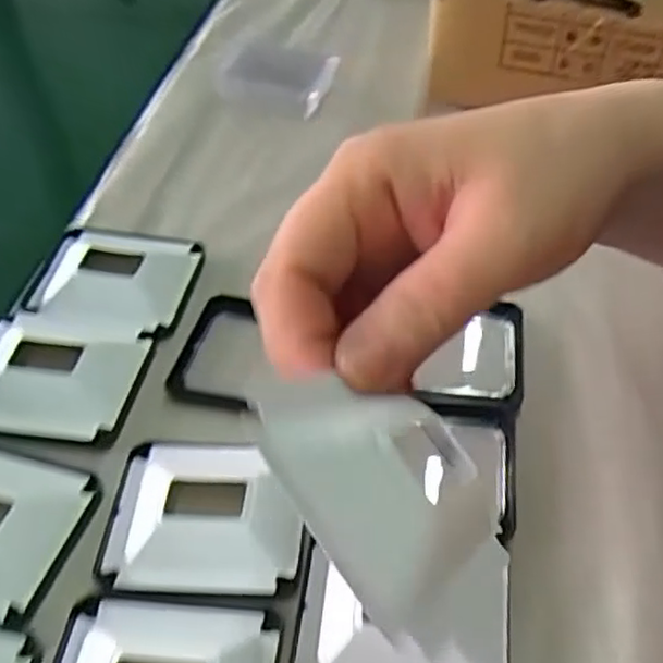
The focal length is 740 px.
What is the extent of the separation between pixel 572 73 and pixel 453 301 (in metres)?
0.34

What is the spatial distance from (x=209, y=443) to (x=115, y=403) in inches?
1.97

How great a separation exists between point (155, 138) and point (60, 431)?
0.682 ft

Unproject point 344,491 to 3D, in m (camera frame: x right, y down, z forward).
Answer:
(0.003, 0.031, 0.142)

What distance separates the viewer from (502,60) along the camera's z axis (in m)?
0.47

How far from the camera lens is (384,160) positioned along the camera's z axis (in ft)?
0.63

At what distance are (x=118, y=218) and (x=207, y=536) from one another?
0.715ft

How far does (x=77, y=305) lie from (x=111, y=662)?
184 mm

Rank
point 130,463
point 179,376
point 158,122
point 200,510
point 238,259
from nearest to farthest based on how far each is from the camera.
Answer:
point 200,510 < point 130,463 < point 179,376 < point 238,259 < point 158,122

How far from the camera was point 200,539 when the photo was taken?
11.34 inches

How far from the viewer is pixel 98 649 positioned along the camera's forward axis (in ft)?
0.88

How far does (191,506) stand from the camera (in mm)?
294

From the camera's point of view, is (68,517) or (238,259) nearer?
(68,517)

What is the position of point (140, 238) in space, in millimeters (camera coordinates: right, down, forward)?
(-102, -49, 413)

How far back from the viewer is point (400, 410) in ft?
0.58

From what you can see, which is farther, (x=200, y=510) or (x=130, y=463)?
(x=130, y=463)

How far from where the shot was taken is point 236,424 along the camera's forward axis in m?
0.34

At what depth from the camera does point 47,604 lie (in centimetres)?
28.4

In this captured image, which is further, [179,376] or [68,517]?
[179,376]

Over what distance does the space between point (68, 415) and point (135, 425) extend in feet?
0.10

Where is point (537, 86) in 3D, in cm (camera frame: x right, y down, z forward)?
(13.2, -15.6, 47.5)

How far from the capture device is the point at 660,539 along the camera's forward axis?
0.29 m

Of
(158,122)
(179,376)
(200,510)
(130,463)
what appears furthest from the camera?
(158,122)
